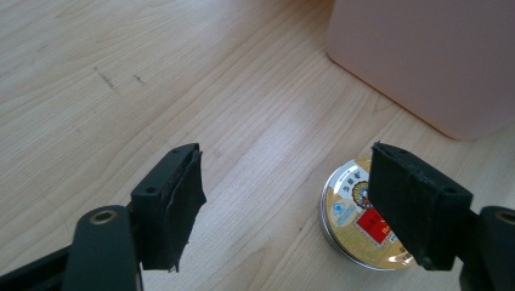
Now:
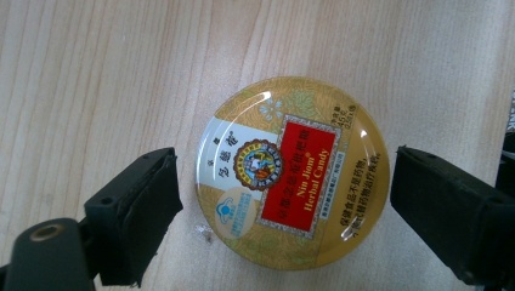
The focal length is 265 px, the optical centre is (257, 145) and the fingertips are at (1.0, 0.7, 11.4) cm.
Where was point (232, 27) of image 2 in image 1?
[365, 127]
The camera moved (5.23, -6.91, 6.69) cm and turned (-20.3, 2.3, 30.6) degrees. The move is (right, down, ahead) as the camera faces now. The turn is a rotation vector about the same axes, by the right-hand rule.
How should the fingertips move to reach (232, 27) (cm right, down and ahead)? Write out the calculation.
Same point in image 1: (365, 127)
Lens distortion: small
Without the rotation = (365, 127) rotated by (20.3, -2.3, -30.6) degrees = (313, -27)
Shift in x = 313 - 232 = 81 px
Pixels from centre = 313 - 257 = 56 px
Depth = (focal length * move right - pixels from centre * move ahead) / shift = (265 * 5.23 - 56 * 6.69) / 81 = (1385.95 - 374.64) / 81 = 1011.31 / 81 = 12.5 cm
Right of the camera = (x - centre x) * depth / focal length = (232 - 257) * 12.5 / 265 = -1.2 cm
Down from the camera = (y - centre y) * depth / focal length = (27 - 145) * 12.5 / 265 = -5.6 cm
From the fingertips = (right, down, depth) - fingertips = (-1.2, -5.6, 12.5) - (1.0, 0.7, 11.4) = (-2.2, -6.3, 1.1) cm
Between the fingers? no
